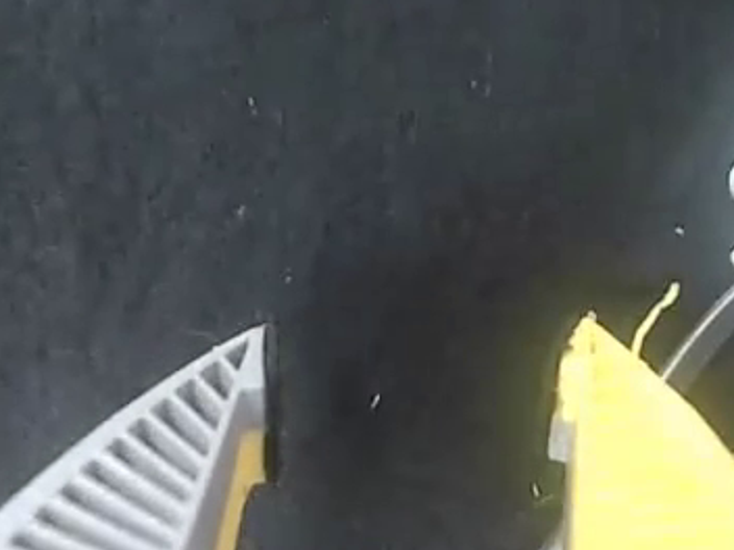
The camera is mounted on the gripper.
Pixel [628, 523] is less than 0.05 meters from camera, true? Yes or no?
no

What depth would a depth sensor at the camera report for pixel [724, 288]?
0.145 meters

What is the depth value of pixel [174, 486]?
0.097 meters

